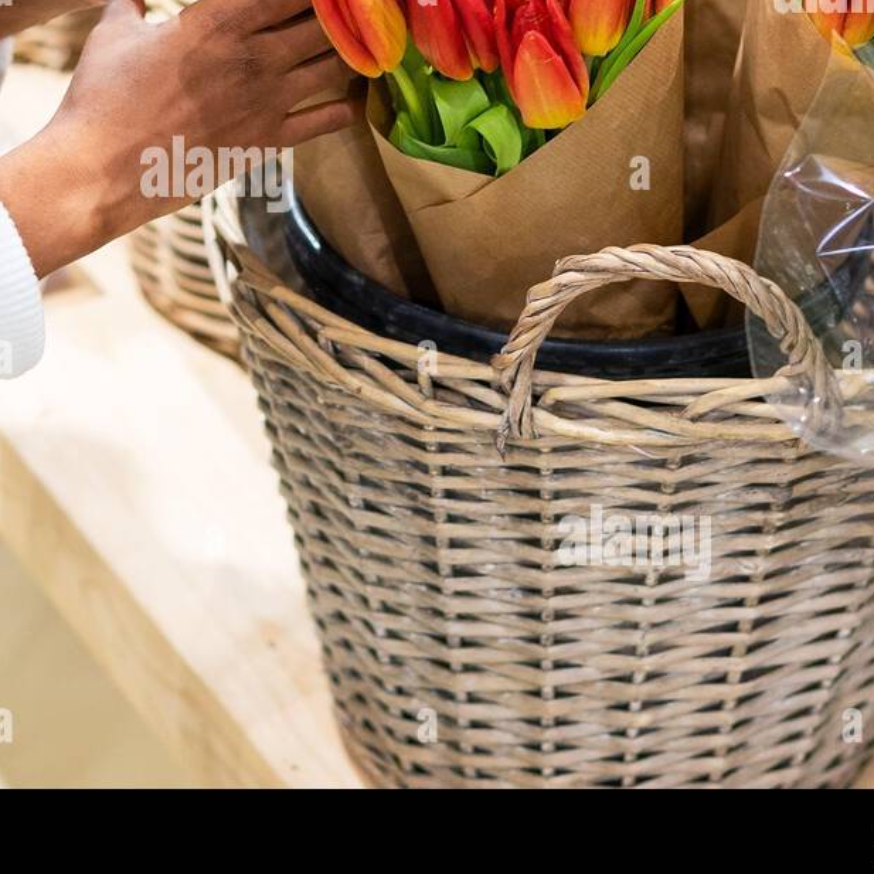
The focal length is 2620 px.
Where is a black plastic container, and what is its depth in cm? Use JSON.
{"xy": [487, 339], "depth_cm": 135.7}
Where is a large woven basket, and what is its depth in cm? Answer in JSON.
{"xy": [555, 619], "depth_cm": 141.0}
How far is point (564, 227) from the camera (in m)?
1.34
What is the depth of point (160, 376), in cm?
195.6
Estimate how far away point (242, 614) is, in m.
1.71
